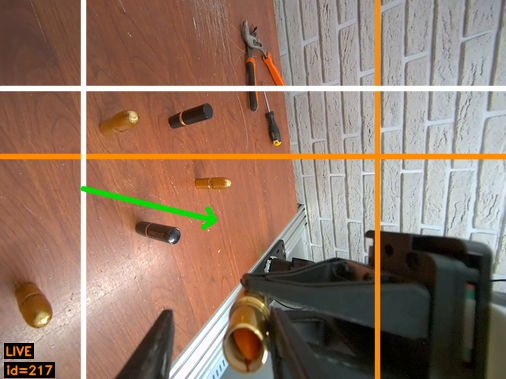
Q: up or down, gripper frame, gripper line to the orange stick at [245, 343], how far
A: down 0.5 cm
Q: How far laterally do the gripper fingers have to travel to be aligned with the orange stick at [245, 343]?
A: right 0.9 cm
